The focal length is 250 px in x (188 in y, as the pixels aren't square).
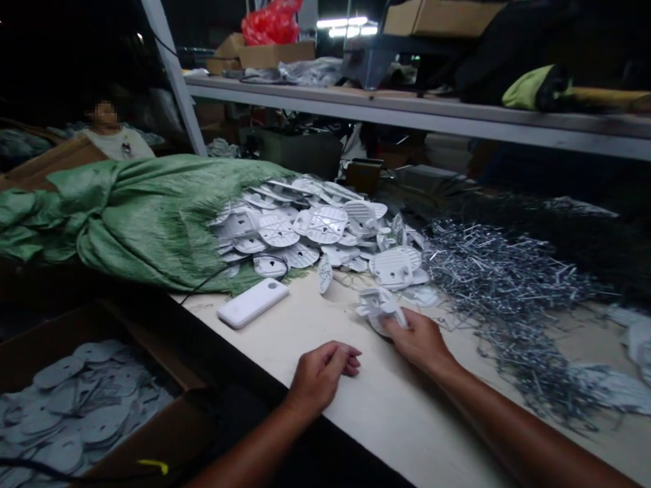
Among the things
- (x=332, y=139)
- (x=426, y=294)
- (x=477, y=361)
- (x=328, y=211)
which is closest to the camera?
(x=477, y=361)

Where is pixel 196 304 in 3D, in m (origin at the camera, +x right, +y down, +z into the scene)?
(-0.272, 0.170, 0.512)

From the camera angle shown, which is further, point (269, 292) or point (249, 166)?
point (249, 166)

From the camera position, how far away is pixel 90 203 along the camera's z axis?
0.543 m

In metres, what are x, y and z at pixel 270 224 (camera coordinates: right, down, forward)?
(-0.135, -0.063, 0.613)

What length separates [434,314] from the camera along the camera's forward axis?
54.0 centimetres

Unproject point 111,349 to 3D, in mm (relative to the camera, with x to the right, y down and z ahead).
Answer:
(-823, 536, 909)

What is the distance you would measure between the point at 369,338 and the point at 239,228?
1.379 ft

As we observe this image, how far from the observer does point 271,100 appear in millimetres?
567

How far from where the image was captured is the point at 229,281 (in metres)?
0.546

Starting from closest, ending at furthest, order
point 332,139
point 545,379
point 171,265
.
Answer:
point 545,379 → point 171,265 → point 332,139

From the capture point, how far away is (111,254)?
0.495 m

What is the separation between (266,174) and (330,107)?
0.243 m

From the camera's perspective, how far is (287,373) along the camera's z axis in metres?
0.404

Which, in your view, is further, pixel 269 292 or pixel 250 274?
pixel 250 274

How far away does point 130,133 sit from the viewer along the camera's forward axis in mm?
1561

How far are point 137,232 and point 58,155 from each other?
46.7 cm

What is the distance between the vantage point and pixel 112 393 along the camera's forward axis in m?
0.761

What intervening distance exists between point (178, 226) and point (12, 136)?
2808mm

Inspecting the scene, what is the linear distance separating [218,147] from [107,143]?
1078 mm

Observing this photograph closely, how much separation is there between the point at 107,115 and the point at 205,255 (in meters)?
1.650

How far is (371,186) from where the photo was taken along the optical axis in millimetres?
1040
